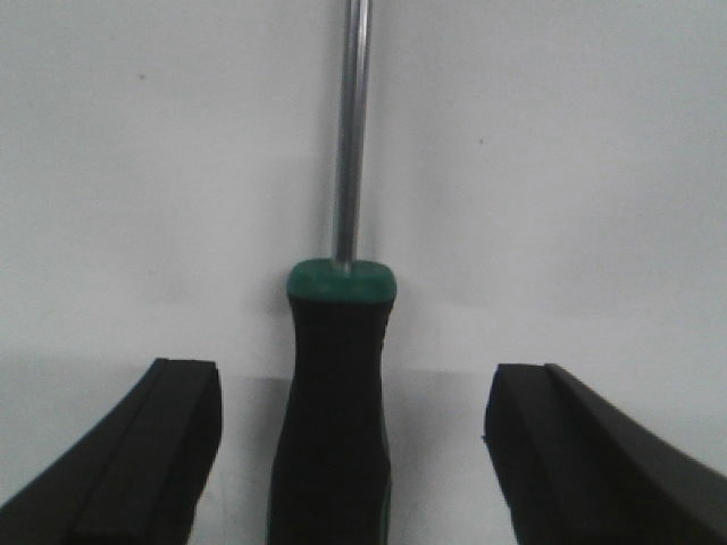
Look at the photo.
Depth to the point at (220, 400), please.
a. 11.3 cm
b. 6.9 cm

a.

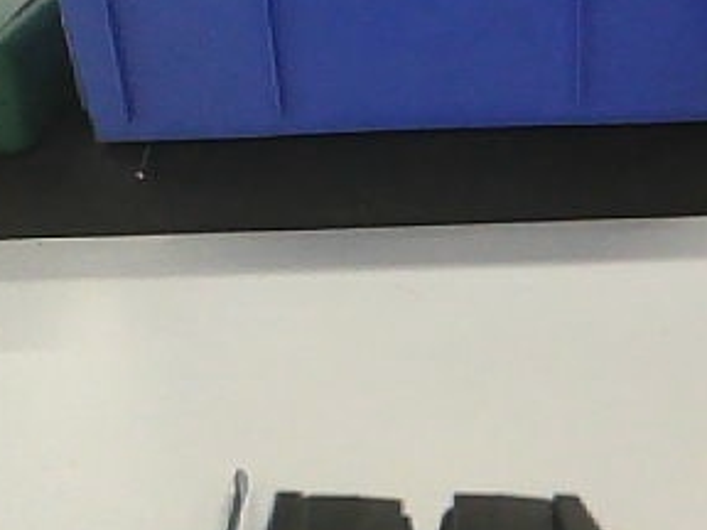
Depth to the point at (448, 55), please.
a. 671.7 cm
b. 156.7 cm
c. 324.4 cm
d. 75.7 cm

d.

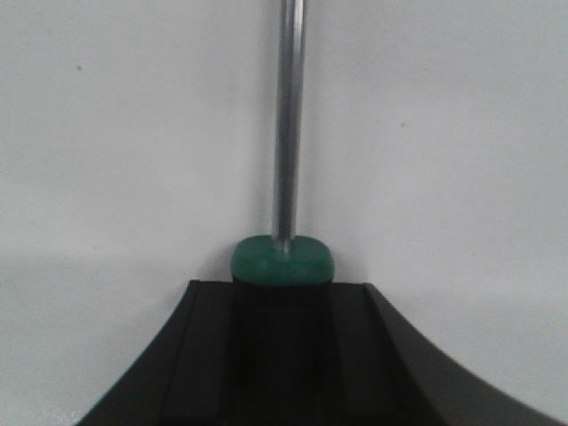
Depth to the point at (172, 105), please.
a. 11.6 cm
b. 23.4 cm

a.

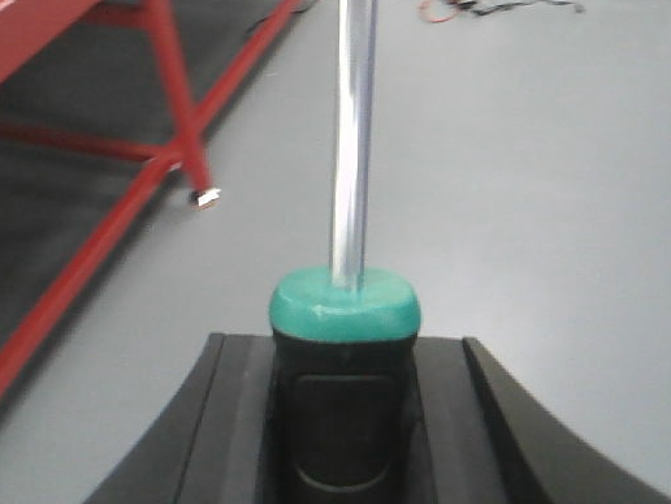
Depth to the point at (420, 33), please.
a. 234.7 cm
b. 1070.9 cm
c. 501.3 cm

a.

